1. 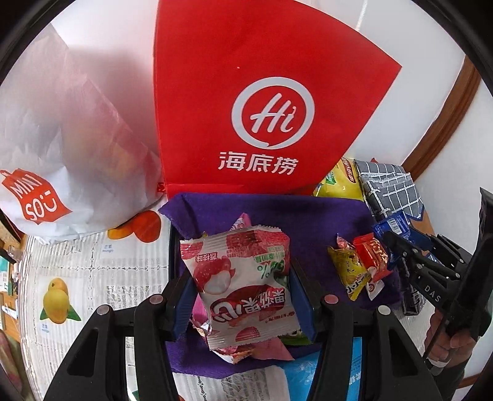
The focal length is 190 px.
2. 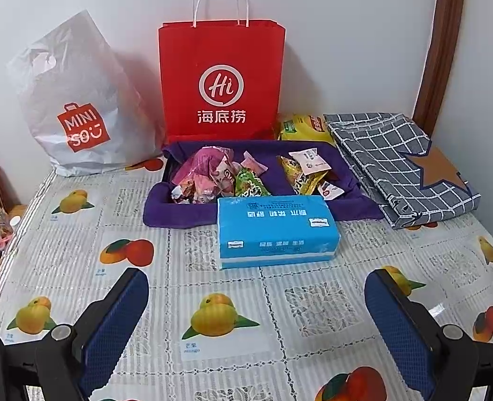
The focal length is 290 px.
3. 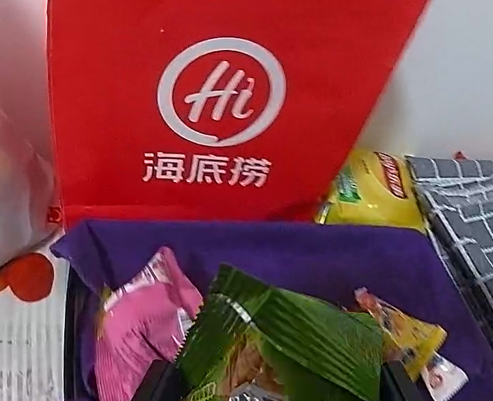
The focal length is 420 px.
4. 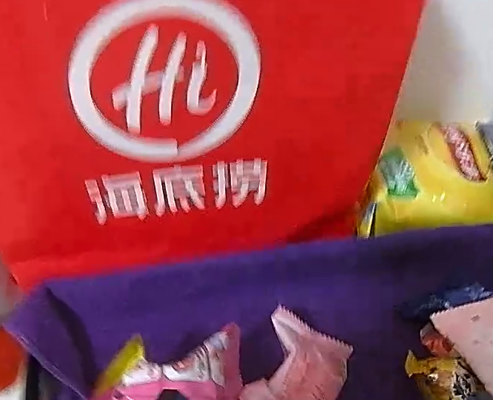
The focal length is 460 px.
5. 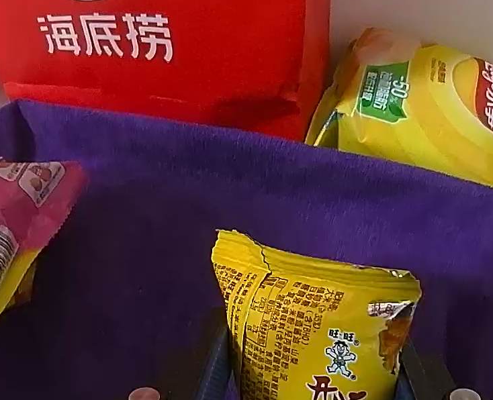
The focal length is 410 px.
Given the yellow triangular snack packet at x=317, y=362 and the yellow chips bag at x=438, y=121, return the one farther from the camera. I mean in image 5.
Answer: the yellow chips bag
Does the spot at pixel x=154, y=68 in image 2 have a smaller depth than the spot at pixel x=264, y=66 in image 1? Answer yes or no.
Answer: no
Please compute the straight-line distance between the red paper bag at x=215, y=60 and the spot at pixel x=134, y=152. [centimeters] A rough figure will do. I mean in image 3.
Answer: about 9 cm
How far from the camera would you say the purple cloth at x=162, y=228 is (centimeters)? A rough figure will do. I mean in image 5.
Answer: about 22 cm
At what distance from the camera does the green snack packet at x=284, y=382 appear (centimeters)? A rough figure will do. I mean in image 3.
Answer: about 9 cm
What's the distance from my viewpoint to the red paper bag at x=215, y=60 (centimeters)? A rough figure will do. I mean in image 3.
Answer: about 26 cm
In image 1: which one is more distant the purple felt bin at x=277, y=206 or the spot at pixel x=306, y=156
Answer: the purple felt bin at x=277, y=206
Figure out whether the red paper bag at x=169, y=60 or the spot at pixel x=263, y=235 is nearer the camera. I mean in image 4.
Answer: the red paper bag at x=169, y=60
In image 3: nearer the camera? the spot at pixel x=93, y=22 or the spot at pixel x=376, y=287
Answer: the spot at pixel x=93, y=22
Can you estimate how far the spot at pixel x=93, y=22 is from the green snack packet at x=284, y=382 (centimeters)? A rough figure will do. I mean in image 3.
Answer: about 22 cm
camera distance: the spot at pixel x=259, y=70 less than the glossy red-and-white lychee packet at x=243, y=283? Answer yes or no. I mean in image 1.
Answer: no
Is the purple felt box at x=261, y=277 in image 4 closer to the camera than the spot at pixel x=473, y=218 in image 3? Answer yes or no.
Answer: yes
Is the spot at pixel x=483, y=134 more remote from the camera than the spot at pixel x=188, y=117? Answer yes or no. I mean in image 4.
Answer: yes
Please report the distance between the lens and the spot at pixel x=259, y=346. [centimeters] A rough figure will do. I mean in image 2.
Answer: about 29 cm
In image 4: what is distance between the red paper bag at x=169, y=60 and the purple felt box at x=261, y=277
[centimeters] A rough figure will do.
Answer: about 15 cm
